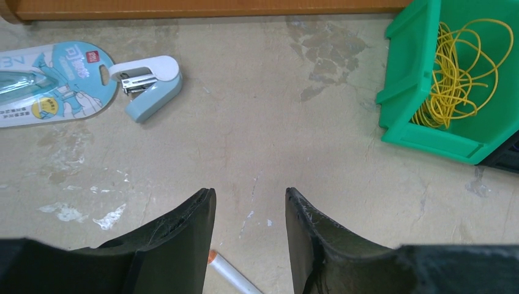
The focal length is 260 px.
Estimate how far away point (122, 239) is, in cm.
7.6
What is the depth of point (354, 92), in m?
0.316
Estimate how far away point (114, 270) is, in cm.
4.7
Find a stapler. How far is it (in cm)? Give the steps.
Pixel: (150, 76)
Edges: (127, 94), (179, 70)
Span in pixels = √((179 - 127)² + (94 - 70)²) = 57 px
Actual span ≈ 5.8 cm
Depth = focal length · actual span / span in pixels = 260 · 5.8 / 57 = 26.5 cm
